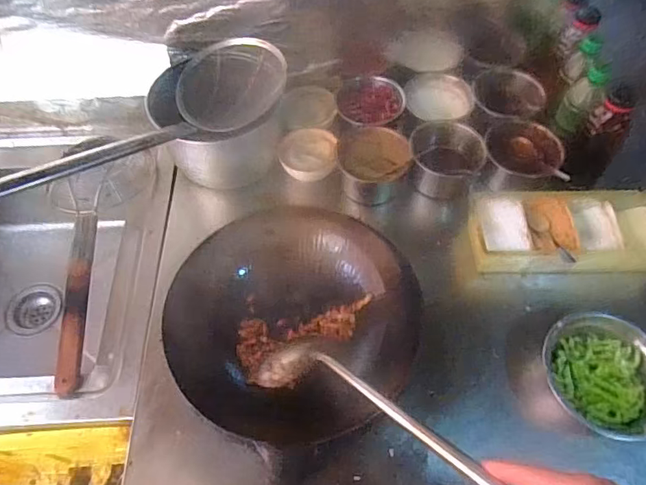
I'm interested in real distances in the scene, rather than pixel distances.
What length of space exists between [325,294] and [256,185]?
268mm

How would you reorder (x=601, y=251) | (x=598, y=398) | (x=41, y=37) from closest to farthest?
(x=598, y=398) < (x=601, y=251) < (x=41, y=37)

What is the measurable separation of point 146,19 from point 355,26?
1.193ft

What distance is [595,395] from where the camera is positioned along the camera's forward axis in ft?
2.109

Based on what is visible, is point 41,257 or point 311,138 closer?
point 311,138

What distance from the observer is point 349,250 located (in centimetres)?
77.4

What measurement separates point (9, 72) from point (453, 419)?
3.223 feet

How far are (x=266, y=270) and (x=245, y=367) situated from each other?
6.08 inches

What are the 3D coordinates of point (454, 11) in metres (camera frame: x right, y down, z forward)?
(0.237, -0.416, 0.878)

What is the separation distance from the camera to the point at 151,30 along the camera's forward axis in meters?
0.848

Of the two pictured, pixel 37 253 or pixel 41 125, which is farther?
pixel 37 253

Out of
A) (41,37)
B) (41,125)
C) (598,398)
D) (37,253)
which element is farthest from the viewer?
(37,253)

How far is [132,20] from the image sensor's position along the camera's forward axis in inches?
32.99

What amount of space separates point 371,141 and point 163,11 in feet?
1.378

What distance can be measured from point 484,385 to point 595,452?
15.7 centimetres

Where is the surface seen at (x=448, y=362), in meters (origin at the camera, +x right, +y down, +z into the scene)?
(0.186, 0.177, 0.720)

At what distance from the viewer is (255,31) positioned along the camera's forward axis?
86.3 centimetres

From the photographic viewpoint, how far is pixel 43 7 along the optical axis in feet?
2.716

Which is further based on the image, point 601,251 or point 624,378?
point 601,251

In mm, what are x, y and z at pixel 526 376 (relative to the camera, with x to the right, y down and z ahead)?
(298, 196, 713)

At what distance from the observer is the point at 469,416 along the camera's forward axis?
681mm

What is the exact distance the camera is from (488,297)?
75.8cm

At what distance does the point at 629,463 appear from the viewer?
2.098 ft
